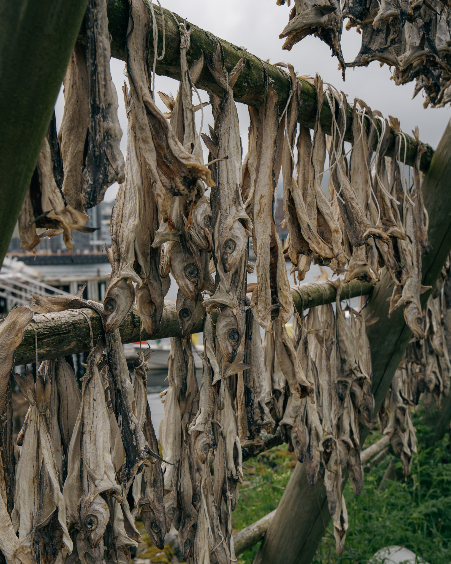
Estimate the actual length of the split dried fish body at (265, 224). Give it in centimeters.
63

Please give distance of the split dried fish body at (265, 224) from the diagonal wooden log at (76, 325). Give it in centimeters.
54

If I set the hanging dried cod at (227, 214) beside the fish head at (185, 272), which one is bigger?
hanging dried cod

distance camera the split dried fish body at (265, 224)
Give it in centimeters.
136

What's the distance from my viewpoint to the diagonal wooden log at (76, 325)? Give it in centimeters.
133

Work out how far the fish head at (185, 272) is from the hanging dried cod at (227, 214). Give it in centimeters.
16

